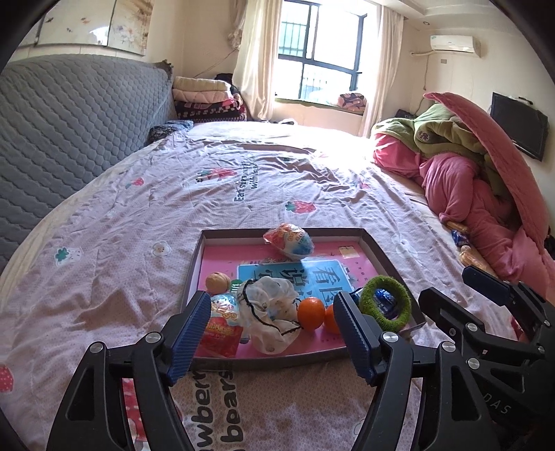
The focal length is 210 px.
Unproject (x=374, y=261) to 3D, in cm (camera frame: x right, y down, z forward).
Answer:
(17.6, 4.0, 34.7)

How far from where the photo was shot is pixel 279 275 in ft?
1.046

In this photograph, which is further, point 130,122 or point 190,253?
point 130,122

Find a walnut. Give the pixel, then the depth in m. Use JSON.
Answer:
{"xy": [218, 281], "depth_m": 0.268}

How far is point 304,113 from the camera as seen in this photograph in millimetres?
2490

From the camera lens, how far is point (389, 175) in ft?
2.641

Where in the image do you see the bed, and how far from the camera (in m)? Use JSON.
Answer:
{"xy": [145, 215], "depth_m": 0.401}

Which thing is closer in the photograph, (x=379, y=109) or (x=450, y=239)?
(x=450, y=239)

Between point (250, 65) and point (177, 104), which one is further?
point (250, 65)

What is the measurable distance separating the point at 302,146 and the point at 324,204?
47.5 centimetres

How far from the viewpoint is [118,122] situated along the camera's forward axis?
0.707m

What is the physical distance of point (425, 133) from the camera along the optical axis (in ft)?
2.162

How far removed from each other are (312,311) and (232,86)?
7.301 feet

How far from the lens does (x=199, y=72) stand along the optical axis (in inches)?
74.60

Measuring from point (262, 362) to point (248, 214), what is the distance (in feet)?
1.056

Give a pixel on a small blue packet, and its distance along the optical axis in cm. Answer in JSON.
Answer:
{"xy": [383, 300], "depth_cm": 25.0}

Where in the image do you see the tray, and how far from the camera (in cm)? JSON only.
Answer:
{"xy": [194, 263], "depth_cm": 29.6}

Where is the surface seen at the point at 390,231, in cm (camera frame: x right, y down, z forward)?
(26.4, -1.4, 43.6)

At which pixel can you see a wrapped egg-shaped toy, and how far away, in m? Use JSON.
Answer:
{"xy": [289, 241], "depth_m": 0.323}

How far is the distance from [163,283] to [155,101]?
137.7cm

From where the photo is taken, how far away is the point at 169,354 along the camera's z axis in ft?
0.214

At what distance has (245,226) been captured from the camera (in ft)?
1.389
